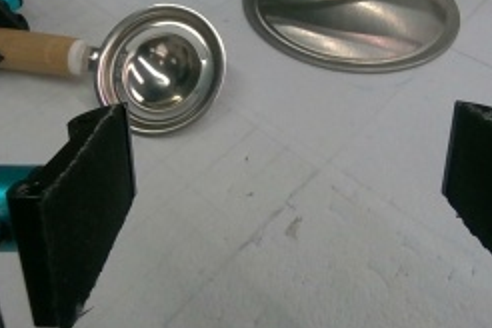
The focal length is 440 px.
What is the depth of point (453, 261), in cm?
17.7
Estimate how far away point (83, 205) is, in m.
0.076
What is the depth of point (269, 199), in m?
0.197
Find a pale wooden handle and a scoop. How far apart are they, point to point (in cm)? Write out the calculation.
Pale wooden handle: pixel (39, 53), depth ≈ 24.3 cm
Scoop: pixel (157, 65), depth ≈ 24.0 cm
Offset across the image ≈ 6.8 cm
Depth offset = 24.3 - 24.0 = 0.3 cm
Total distance = √(offset across the image² + depth offset²) = √(6.8² + 0.3²) = 6.8 cm
